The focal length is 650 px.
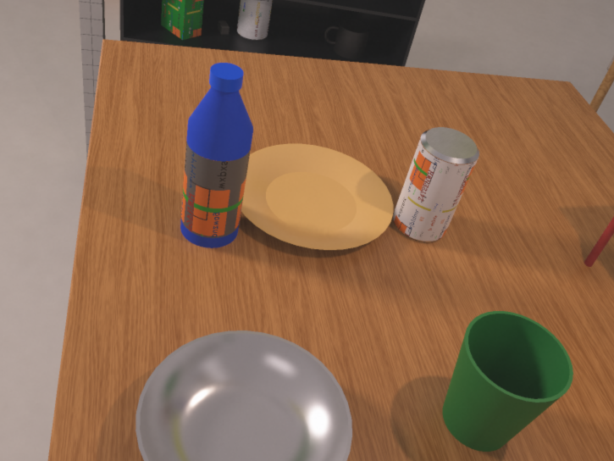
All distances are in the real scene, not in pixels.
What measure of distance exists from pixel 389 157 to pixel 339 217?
0.538 ft

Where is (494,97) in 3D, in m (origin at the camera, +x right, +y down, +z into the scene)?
(0.307, -0.219, 1.071)

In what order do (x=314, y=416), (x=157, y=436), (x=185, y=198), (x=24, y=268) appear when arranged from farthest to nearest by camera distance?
(x=24, y=268) > (x=185, y=198) > (x=314, y=416) > (x=157, y=436)

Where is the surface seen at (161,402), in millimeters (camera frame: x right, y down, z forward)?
(-117, 138, 529)

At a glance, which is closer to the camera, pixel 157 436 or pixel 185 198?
pixel 157 436

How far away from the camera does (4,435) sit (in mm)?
1446

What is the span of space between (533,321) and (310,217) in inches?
11.37

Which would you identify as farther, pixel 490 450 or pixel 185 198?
pixel 185 198

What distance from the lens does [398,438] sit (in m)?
0.567

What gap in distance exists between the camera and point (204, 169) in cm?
62.9

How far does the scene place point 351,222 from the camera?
2.503 feet

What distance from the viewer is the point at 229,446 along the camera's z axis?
1.736ft

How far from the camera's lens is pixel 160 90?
0.904 metres

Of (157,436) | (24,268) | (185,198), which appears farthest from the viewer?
(24,268)

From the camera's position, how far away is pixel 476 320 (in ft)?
1.804

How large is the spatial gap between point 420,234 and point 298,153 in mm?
190

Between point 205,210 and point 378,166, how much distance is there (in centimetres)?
29.0

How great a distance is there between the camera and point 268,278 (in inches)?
26.74

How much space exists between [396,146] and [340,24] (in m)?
1.047

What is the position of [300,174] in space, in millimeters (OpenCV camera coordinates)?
(-8, -70, 814)

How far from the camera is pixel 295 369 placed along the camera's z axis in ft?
1.882

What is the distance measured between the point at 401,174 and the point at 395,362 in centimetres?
31.0

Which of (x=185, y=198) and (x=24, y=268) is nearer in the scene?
(x=185, y=198)
